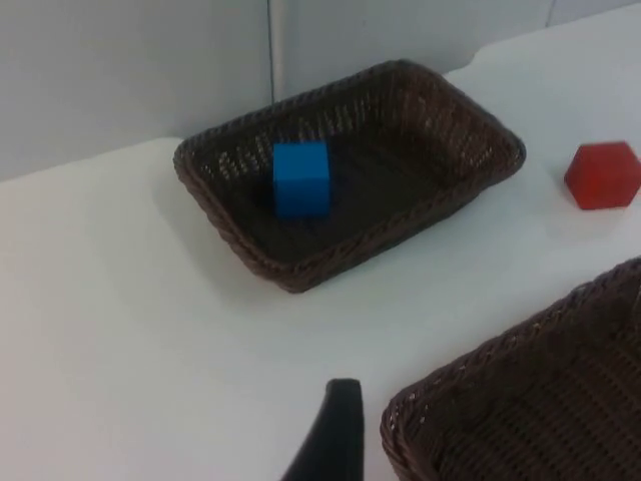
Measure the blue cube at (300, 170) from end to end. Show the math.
True size ≈ 7.0 cm
Edge pixels: (298, 143), (304, 218)
Size in pixels = √((304 - 298)² + (218 - 143)²) = 75 px
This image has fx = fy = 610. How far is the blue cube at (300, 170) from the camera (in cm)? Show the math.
Depth = focal length × true size / size in pixels = 610 × 7.0 / 75 = 56.9 cm
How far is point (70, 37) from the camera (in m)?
0.549
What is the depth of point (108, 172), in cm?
63.9
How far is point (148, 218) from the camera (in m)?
0.601
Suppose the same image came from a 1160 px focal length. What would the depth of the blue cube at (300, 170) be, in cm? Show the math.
Depth = focal length × true size / size in pixels = 1160 × 7.0 / 75 = 108.3 cm
